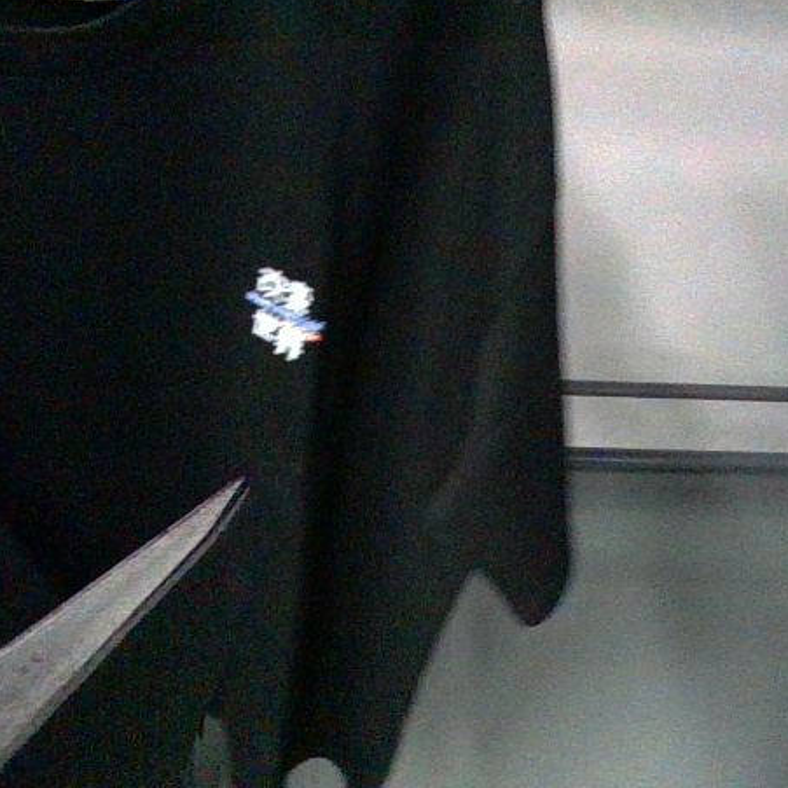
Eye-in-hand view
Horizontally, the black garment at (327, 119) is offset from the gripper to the left.
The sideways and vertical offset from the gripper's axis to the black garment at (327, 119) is 5.8 centimetres left and 2.6 centimetres up.
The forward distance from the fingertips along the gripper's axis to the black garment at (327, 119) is 16.4 centimetres.
